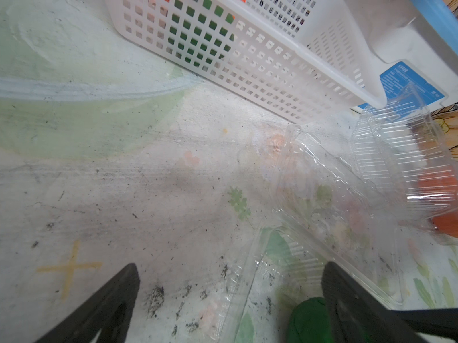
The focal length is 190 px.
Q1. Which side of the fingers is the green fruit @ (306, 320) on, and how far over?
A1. 0.06 meters to the right.

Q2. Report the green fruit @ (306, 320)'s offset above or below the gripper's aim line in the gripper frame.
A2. 0.10 meters down.

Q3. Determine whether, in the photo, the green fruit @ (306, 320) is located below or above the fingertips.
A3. Below.

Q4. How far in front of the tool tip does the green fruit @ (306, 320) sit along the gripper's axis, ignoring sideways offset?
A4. 0.03 meters.

